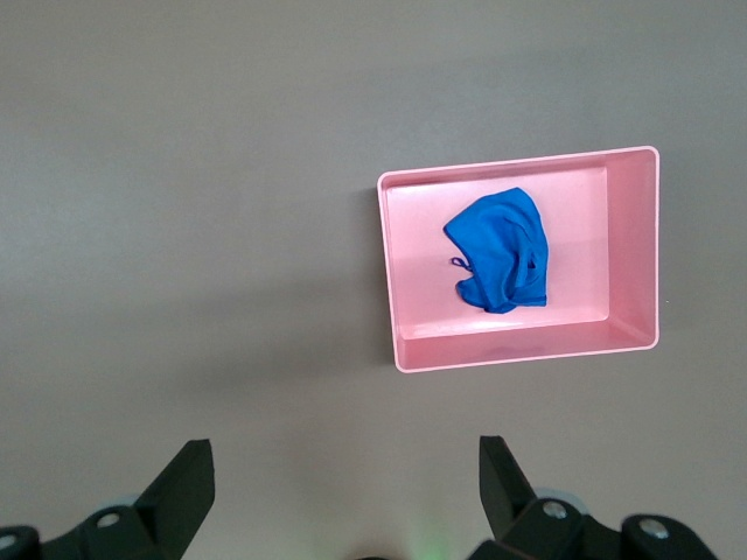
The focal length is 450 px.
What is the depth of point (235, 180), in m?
0.61
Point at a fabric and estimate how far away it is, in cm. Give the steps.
Pixel: (498, 233)
Opposite edges: (486, 196), (511, 309)
Apparent size = sqrt((511 - 486)^2 + (309 - 196)^2) = 116 px
Physical size: about 15.7 cm
Distance from the camera = focal length * physical size / apparent size = 450 * 15.7 / 116 = 60.9 cm
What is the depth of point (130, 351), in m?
0.66
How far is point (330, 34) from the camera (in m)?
0.57
